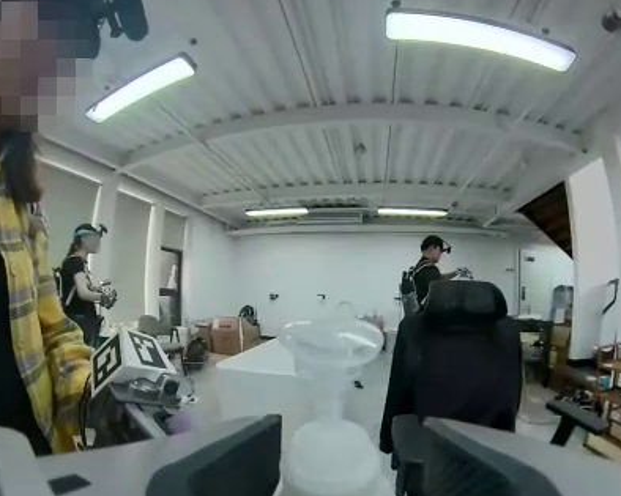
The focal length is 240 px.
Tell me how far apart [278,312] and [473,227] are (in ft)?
15.368

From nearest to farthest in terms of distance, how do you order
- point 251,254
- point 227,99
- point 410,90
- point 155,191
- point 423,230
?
point 410,90 → point 227,99 → point 155,191 → point 423,230 → point 251,254

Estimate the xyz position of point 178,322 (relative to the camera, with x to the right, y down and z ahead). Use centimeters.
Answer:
(-266.7, 135.9, 439.0)

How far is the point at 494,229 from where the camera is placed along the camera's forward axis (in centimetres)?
411.4

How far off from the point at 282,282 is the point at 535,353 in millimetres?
4990

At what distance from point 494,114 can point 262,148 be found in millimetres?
2683

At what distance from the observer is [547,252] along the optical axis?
380.3 centimetres

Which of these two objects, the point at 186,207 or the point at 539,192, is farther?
the point at 186,207

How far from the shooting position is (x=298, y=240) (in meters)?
5.511

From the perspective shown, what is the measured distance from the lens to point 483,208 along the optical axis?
3933 millimetres

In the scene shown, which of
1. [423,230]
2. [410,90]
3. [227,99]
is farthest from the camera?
[423,230]

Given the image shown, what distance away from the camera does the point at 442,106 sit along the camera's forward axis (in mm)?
2053

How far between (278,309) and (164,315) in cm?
241.4

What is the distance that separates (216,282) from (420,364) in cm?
536.6

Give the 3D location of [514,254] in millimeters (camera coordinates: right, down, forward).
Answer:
(4323, -81, 4065)

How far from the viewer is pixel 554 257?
12.275 feet

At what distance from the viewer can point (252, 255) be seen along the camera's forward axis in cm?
576.8

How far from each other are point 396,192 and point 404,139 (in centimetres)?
119.1

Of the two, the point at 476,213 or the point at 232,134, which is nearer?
the point at 232,134

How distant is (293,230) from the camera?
532.6 centimetres

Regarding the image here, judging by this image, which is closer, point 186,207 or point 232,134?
point 232,134

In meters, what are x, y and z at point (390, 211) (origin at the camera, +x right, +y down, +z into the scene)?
(1.342, -0.655, 4.000)

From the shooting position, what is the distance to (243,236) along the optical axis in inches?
233.47
